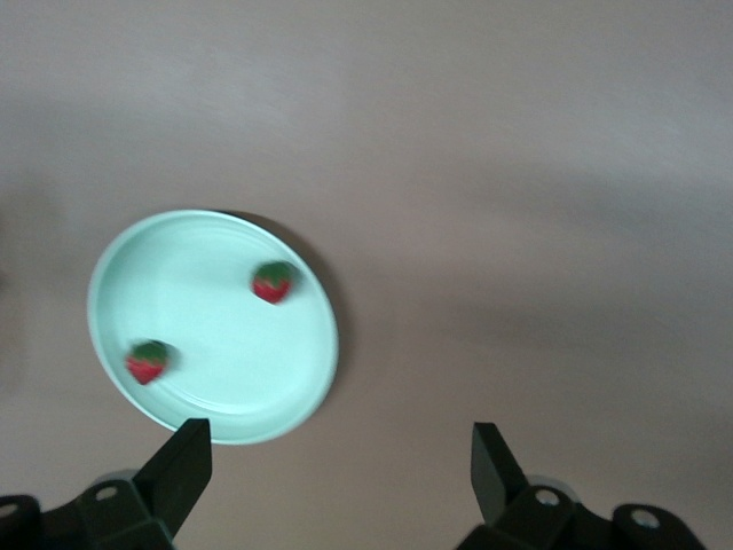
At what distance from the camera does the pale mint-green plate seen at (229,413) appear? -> 0.387m
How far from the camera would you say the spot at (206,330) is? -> 0.371m
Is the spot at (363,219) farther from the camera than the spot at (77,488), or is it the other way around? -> The spot at (77,488)
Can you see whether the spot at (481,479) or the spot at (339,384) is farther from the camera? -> The spot at (339,384)
